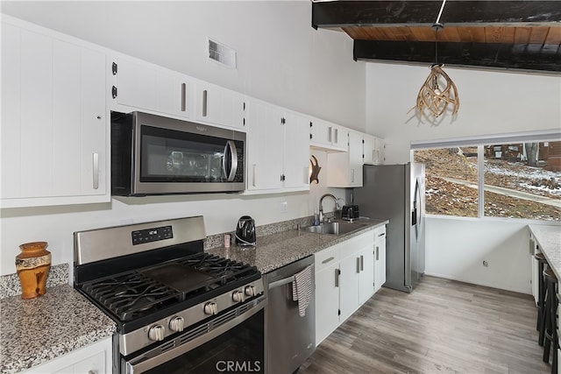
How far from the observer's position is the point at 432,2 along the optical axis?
266 cm

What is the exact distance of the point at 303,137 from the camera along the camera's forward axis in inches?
111

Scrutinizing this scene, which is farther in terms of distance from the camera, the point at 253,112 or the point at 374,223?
the point at 374,223

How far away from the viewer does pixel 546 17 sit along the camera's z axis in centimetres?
240

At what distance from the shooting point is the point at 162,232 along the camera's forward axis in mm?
1928

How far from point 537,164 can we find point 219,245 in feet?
14.0

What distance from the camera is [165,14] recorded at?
6.72ft

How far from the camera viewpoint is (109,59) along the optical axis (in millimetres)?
1438

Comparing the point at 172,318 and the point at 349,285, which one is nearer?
the point at 172,318

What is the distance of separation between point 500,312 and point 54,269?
4287 millimetres

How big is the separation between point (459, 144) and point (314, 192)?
2.47 meters

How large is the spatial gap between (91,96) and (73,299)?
0.98 metres

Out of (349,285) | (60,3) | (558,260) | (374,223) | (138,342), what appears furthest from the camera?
(374,223)

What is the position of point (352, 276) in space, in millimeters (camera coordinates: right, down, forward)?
(768, 949, 2996)

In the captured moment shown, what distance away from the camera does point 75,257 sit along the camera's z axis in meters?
1.54

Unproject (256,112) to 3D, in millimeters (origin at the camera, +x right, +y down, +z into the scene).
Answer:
(-196, -606, 2297)

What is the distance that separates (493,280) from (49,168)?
5.11 m

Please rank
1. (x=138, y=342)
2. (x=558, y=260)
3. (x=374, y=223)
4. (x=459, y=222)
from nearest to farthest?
(x=138, y=342), (x=558, y=260), (x=374, y=223), (x=459, y=222)

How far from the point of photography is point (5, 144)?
1.13 metres

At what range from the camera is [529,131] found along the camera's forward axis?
3.69 metres

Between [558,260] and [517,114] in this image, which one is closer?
[558,260]

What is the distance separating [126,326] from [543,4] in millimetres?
3773

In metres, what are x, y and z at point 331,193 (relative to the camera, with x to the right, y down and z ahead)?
(0.72, 0.09, 3.98)
